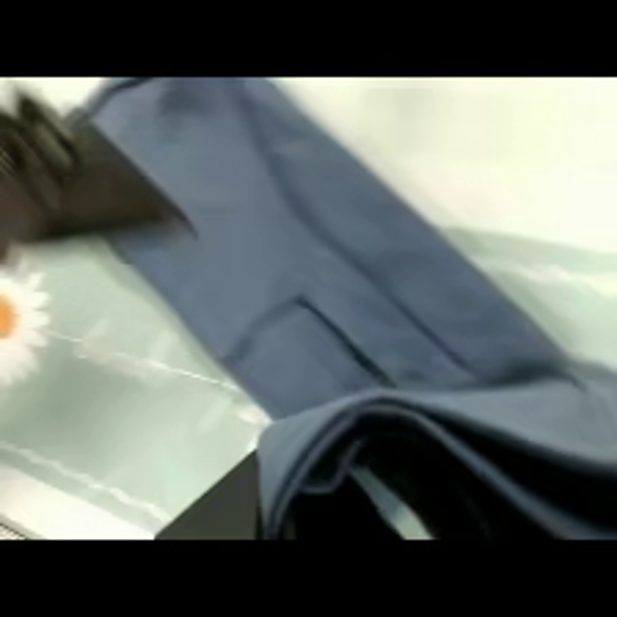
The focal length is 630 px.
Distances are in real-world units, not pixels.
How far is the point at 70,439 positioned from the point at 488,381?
35.8 cm

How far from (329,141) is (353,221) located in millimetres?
57

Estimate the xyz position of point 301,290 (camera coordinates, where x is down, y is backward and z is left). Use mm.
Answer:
(-37, -443, -24)

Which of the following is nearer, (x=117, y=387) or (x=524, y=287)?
(x=524, y=287)

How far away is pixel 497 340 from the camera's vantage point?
0.38 meters

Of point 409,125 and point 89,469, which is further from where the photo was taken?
point 89,469

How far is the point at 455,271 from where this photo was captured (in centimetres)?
39.0

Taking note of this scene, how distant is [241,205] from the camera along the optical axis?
1.517ft

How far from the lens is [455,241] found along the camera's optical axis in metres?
0.39

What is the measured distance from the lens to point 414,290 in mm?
405

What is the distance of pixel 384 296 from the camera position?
41.6 cm

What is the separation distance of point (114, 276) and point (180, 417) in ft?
0.43

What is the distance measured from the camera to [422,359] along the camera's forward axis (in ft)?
1.32

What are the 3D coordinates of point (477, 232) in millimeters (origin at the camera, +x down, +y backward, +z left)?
(-67, -383, -127)

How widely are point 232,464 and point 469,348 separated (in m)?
0.20

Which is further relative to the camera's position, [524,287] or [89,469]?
[89,469]

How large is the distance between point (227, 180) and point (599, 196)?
0.25m

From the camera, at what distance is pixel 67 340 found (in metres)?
0.55

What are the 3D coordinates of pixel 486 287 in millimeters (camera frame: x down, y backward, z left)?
(-33, -382, -132)

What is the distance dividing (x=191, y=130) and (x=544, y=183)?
10.01 inches

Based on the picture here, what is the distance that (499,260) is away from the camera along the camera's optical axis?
378mm
